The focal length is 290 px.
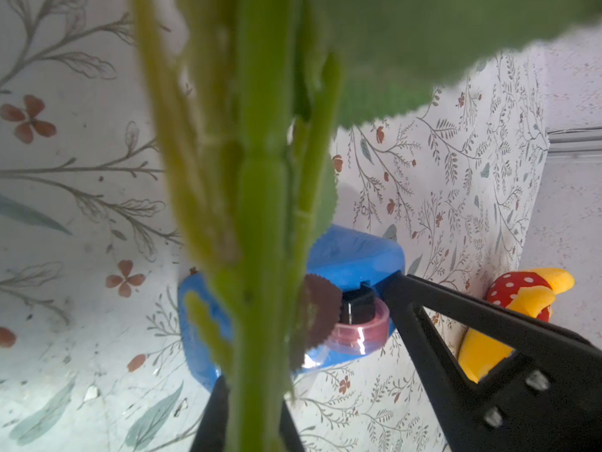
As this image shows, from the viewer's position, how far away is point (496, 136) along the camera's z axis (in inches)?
15.84

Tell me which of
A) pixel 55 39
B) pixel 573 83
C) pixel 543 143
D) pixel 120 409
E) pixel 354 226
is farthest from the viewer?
pixel 543 143

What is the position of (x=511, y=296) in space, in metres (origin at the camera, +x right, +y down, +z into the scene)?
(0.257, 0.083, 0.413)

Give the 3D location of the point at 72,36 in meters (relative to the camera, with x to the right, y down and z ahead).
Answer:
(-0.076, -0.060, 0.085)

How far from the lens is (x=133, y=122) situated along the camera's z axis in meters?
0.10

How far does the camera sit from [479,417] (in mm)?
131

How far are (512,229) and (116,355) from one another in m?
0.56

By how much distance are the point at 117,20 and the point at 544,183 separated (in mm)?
738

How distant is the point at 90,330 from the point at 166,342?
0.03 meters

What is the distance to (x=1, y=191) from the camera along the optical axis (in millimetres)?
76

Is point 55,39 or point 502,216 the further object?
point 502,216

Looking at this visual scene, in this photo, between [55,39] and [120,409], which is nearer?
[55,39]

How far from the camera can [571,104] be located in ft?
1.84

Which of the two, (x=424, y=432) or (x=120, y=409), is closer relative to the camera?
(x=120, y=409)

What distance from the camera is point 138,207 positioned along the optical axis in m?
0.10

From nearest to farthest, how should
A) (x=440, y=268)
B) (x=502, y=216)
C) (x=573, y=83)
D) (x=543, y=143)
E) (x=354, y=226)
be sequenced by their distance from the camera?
(x=354, y=226) → (x=440, y=268) → (x=502, y=216) → (x=573, y=83) → (x=543, y=143)

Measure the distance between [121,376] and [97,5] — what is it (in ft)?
0.43

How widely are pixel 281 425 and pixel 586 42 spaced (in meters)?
0.62

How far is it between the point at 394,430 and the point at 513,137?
39.0 centimetres

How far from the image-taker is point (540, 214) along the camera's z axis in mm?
623

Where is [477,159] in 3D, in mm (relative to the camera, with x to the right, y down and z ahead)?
(194, -70, 366)

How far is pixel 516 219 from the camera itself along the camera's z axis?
51.5 centimetres

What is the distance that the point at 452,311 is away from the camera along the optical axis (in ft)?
0.48
